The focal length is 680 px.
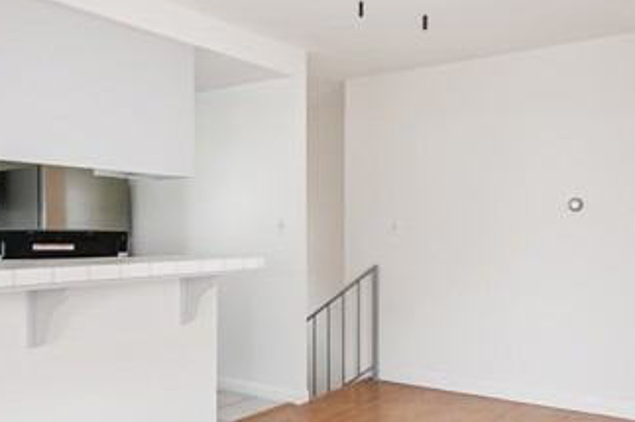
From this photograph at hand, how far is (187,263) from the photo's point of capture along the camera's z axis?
327 cm

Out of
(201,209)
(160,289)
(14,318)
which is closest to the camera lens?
(14,318)

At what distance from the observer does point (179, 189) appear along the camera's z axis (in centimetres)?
541

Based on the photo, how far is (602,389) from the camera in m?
4.52

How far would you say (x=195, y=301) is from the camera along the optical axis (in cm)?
370

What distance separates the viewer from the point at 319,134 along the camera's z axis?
22.9ft

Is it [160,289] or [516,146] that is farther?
[516,146]

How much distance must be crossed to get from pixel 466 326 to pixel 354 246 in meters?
1.16

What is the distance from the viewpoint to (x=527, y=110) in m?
4.87

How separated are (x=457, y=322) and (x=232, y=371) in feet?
5.75

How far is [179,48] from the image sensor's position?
3.83m

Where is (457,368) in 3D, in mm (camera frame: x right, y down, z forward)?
(1053, 1199, 5138)

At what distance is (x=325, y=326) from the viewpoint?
6.53 m

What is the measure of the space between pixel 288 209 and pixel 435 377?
1771 millimetres

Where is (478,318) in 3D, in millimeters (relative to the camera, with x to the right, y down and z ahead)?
(1188, 808, 5042)

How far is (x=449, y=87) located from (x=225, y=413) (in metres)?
2.90

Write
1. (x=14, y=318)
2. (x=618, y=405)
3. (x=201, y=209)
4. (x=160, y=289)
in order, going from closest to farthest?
(x=14, y=318)
(x=160, y=289)
(x=618, y=405)
(x=201, y=209)

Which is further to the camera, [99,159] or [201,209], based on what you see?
[201,209]

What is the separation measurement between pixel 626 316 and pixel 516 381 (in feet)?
2.93

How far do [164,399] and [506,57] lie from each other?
3328mm

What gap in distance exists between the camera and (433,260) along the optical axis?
528 centimetres

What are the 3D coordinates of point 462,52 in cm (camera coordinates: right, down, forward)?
(102, -111, 488)

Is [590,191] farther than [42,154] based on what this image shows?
Yes
